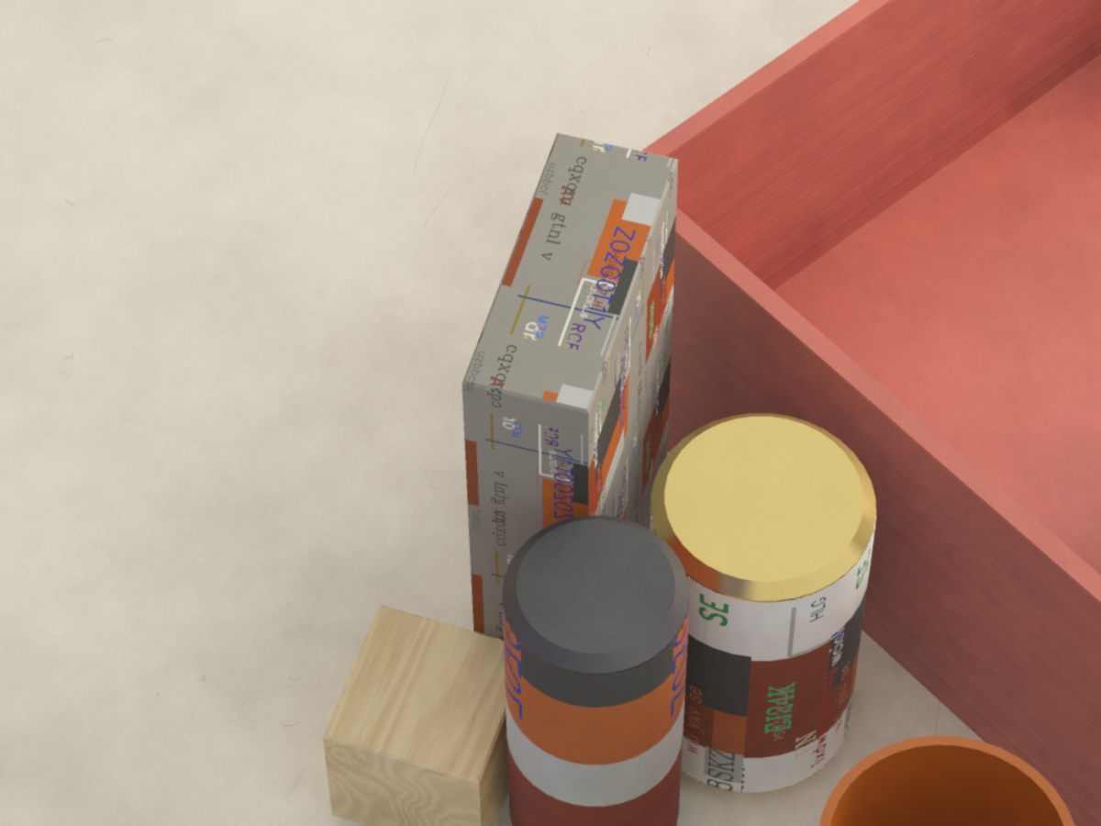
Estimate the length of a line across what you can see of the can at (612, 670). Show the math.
Real size ≈ 5.2 cm
Endpoints: (505, 670), (685, 670)
Size in the image = 685 − 505 = 180 px
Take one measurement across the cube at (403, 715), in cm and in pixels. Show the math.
Real size ≈ 5.3 cm
Endpoints: (332, 715), (506, 715)
Size in the image = 506 − 332 = 174 px
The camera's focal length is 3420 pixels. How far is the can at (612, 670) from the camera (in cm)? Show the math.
Distance = focal length × real size ÷ size in the image = 3420 × 5.2 ÷ 180 = 98.8 cm
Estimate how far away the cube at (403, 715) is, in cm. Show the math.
Distance = focal length × real size ÷ size in the image = 3420 × 5.3 ÷ 174 = 104.2 cm
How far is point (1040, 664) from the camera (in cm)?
103.0
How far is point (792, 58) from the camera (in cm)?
109.9
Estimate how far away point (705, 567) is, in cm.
98.5
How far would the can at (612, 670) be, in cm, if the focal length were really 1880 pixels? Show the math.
Distance = focal length × real size ÷ size in the image = 1880 × 5.2 ÷ 180 = 54.3 cm
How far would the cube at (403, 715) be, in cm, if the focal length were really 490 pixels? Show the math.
Distance = focal length × real size ÷ size in the image = 490 × 5.3 ÷ 174 = 14.9 cm
